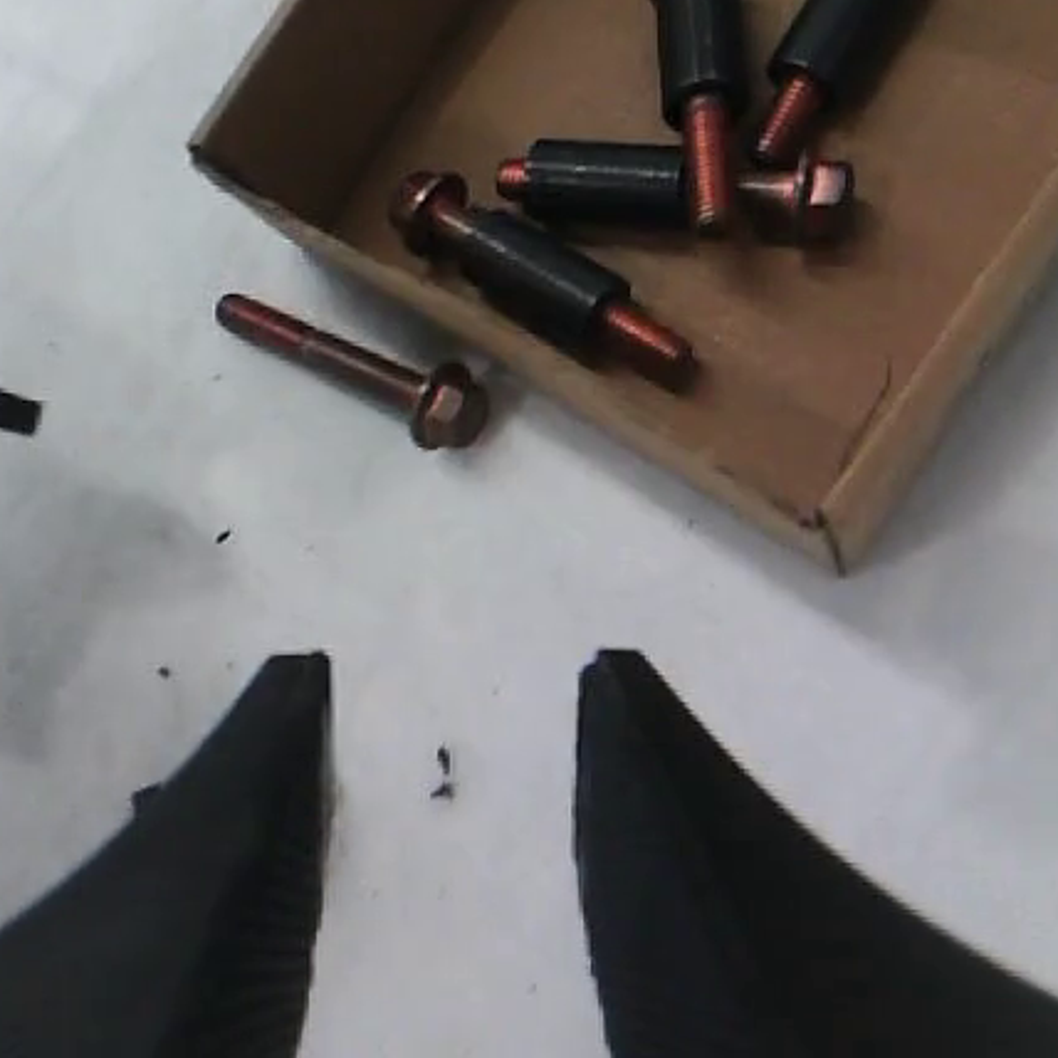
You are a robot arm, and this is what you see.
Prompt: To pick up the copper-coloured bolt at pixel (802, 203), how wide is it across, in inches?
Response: 0.8 in

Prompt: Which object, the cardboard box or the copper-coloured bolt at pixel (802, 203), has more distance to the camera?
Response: The cardboard box

